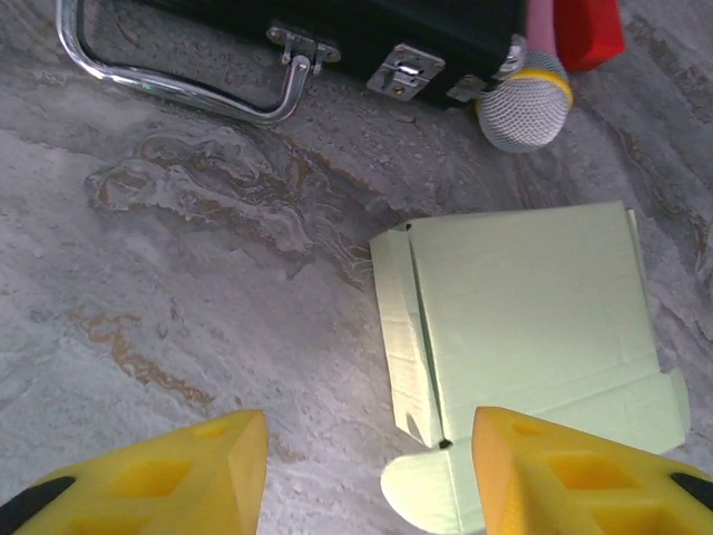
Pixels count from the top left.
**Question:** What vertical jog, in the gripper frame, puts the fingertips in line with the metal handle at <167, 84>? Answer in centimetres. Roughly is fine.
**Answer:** You'd move 6cm up.

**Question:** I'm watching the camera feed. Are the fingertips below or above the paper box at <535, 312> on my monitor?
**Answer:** The fingertips appear below the paper box at <535, 312> in the photo.

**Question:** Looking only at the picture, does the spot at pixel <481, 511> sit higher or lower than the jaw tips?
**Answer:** The spot at pixel <481, 511> is lower in the picture.

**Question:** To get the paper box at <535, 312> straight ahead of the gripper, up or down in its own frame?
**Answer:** Go down.

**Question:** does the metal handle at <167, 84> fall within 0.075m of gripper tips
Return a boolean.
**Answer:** False

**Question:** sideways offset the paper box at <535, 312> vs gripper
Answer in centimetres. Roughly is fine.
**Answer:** About 8cm to the right.

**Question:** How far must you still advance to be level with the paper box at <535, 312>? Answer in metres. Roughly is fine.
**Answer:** Estimated 0.12m.

